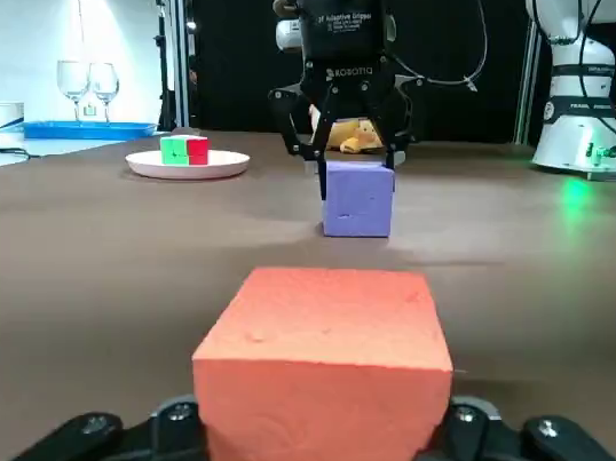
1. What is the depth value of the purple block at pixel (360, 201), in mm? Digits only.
394
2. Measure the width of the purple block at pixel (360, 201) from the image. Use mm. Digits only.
65
